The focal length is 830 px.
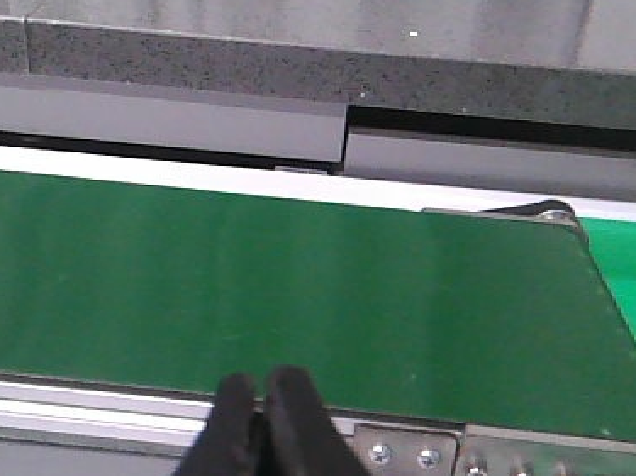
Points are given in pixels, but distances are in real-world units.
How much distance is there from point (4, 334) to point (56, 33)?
1.022 feet

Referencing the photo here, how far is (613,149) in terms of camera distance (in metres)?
0.61

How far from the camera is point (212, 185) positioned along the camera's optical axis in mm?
577

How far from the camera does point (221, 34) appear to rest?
559 mm

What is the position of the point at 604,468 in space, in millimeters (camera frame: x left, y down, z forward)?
(-92, 74, 282)

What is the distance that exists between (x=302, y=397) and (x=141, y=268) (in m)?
0.25

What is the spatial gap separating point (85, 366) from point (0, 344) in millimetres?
33

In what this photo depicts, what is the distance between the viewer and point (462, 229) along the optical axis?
0.40 meters

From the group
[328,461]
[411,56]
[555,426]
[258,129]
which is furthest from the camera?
[258,129]

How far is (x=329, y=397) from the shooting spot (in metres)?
0.29

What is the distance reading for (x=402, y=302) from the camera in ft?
1.12

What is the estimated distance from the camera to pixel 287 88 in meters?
0.57

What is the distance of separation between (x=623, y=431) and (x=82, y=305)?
0.20m

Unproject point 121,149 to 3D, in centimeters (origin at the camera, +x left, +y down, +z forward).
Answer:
(14.6, -6.5, 60.9)

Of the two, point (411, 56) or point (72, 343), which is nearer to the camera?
point (72, 343)

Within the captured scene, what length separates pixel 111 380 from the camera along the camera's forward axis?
28.1 cm

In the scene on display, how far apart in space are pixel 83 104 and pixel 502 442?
16.30 inches

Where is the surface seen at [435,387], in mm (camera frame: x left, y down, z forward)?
(-41, 52, 298)

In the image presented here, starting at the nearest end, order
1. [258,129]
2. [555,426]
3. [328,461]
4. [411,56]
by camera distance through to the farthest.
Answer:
[328,461]
[555,426]
[411,56]
[258,129]

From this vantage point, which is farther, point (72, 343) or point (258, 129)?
point (258, 129)

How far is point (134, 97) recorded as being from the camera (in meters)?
0.58

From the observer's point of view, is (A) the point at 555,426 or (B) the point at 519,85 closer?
(A) the point at 555,426

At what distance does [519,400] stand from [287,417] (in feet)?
0.70
